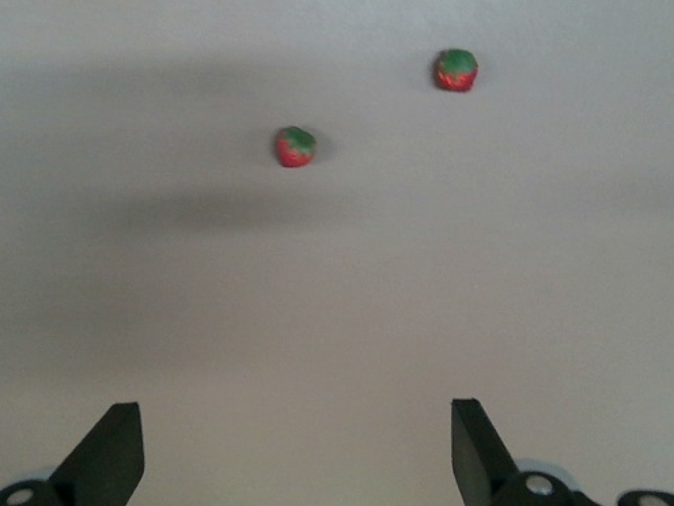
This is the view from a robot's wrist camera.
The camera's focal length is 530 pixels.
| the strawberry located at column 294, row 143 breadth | 3.0 centimeters |
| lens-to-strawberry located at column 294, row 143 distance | 41.9 centimeters |
